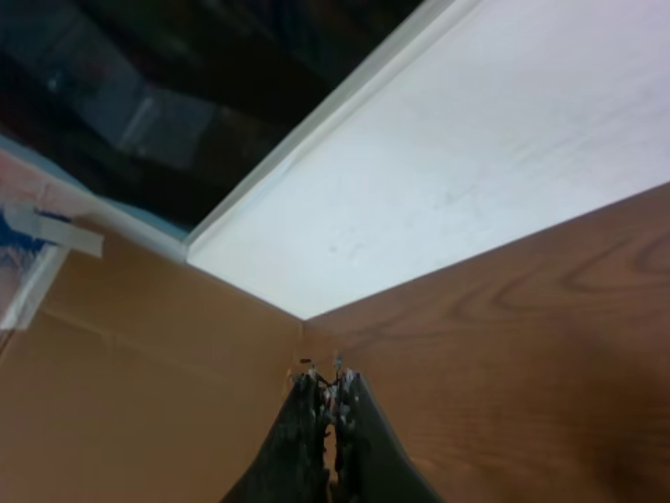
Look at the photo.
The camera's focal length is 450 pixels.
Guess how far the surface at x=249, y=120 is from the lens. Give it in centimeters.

74.2 cm

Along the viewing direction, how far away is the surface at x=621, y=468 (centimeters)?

48.2 cm

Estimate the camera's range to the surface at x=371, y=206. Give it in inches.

30.0 in

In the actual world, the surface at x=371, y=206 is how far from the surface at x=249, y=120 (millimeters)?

248 mm

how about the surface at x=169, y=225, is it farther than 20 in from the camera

yes

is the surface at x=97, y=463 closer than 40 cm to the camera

no

